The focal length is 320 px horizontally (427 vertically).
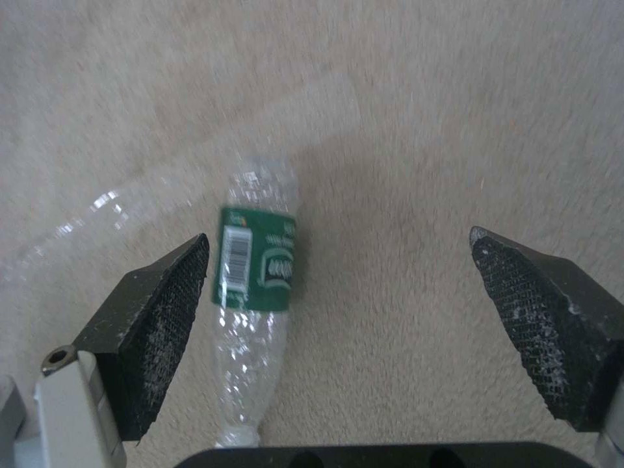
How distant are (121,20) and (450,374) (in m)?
0.459

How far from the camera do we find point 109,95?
37.2 cm

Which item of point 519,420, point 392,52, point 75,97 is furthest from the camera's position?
point 75,97

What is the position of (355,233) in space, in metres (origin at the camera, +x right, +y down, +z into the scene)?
(0.031, -0.001, 0.236)

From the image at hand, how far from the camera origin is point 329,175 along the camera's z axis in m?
0.248

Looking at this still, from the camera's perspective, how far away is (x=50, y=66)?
42.9 centimetres

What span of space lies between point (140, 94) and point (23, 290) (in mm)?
231

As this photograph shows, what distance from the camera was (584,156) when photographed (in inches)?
7.76

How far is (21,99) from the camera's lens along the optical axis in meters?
0.445

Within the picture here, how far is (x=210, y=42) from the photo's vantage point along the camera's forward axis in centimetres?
31.6

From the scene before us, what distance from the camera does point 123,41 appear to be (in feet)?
1.239

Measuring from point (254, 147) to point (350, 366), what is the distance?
161mm

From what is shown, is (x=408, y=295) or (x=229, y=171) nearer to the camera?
(x=408, y=295)

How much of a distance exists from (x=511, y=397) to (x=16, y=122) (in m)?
0.624

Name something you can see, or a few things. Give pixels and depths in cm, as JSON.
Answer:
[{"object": "bottle", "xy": [257, 286], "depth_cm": 21.4}]

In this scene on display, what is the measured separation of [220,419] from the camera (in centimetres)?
24.4

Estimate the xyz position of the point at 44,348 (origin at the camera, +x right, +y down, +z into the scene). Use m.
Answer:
(-0.301, 0.094, 0.350)

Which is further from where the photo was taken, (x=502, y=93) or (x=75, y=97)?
(x=75, y=97)
